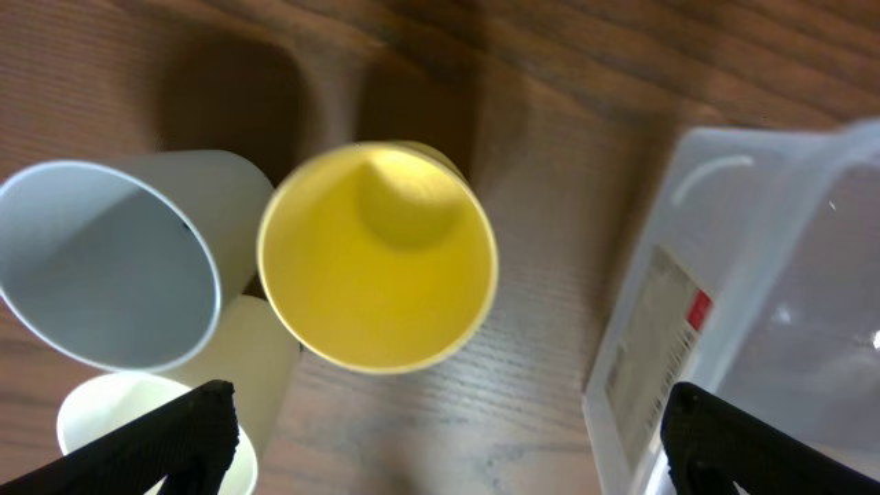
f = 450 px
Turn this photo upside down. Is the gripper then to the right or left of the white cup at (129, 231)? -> left
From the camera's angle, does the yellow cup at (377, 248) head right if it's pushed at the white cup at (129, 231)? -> no
